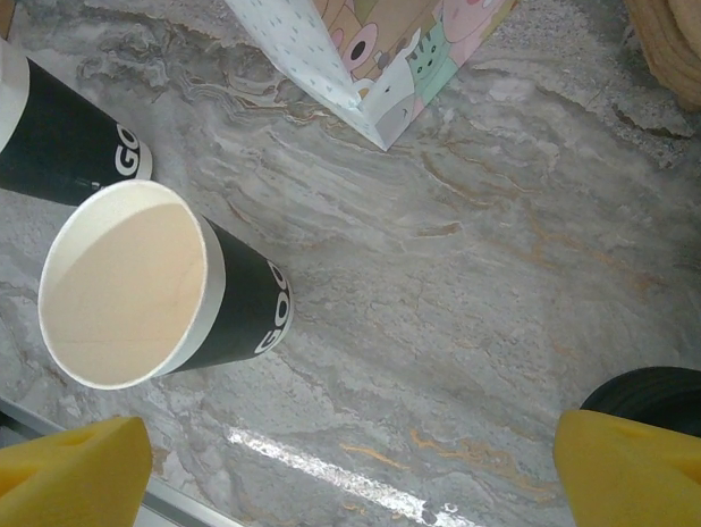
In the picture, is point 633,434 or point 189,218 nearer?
point 633,434

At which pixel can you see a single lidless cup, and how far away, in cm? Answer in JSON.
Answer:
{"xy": [131, 284], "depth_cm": 21.7}

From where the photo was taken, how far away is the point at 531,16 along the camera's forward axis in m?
0.262

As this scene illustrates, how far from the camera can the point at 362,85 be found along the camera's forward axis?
0.210 meters

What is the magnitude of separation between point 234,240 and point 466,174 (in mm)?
137

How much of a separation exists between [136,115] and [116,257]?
0.617 feet

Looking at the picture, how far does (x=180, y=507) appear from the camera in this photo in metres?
0.273

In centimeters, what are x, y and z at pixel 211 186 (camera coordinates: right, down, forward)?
(-9.8, -5.4, 31.2)

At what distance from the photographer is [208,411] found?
0.919ft

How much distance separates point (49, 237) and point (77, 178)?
11.7 cm

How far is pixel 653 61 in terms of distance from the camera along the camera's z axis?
19.4cm

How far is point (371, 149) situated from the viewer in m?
0.279

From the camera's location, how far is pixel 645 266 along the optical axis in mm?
219

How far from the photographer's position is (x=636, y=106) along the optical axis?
0.235m

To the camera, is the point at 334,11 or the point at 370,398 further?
the point at 370,398

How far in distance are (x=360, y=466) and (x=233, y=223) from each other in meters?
0.173

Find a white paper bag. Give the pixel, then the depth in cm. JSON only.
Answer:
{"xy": [369, 51], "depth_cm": 19.7}

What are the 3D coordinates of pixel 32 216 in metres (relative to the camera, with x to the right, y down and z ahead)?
(-0.266, -0.039, 0.365)

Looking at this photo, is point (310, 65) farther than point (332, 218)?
No
